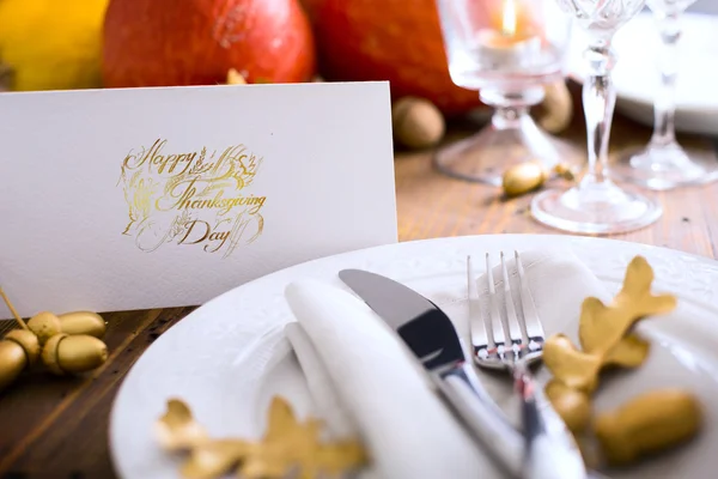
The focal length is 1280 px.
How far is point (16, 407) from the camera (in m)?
0.503
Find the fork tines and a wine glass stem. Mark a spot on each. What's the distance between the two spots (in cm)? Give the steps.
Fork tines: at (512, 323), depth ≈ 49.4 cm
Wine glass stem: at (598, 110), depth ≈ 66.5 cm
Difference in the image plane ≈ 11.9 cm
Depth difference = 66.5 − 49.4 = 17.1 cm
Straight-line distance = √(difference in the image plane² + depth difference²) = √(11.9² + 17.1²) = 20.8 cm
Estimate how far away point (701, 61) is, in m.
0.868
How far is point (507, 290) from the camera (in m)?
0.510
